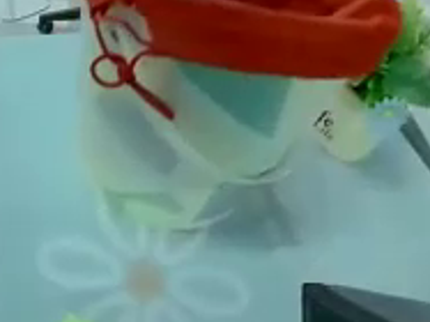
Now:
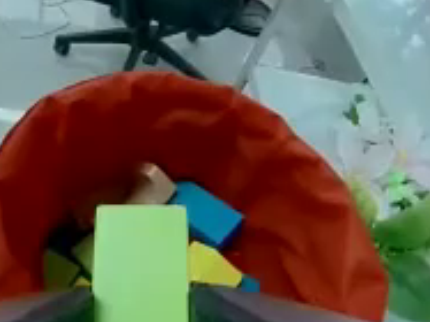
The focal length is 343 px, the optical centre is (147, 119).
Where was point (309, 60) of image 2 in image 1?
hidden
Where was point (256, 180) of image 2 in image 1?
out of view
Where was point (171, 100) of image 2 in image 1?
out of view
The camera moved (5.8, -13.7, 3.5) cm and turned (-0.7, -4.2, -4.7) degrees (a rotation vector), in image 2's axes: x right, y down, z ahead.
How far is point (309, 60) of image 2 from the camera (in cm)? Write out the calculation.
Same point in image 1: hidden, so can't triangulate
Estimated depth ≈ 170.4 cm
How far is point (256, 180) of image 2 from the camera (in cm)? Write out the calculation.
Same point in image 1: out of view, so can't triangulate
Estimated depth ≈ 21.4 cm
